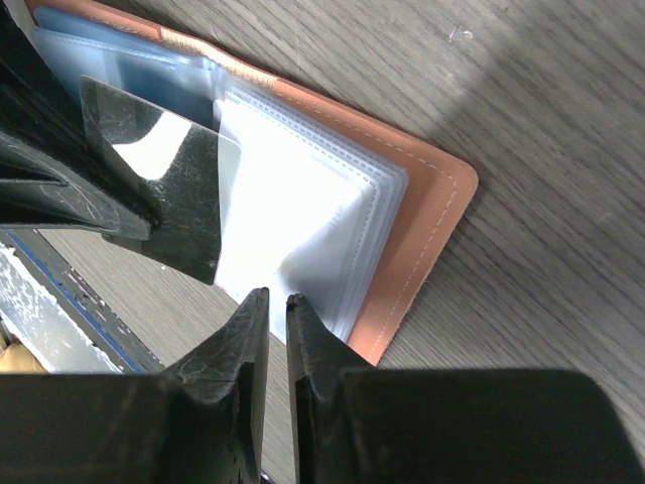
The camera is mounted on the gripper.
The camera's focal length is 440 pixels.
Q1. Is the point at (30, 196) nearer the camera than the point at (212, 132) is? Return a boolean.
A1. false

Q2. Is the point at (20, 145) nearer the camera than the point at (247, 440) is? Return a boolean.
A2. false

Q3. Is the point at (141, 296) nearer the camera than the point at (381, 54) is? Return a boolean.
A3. false

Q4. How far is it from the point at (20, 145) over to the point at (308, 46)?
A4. Estimated: 9.4 centimeters.

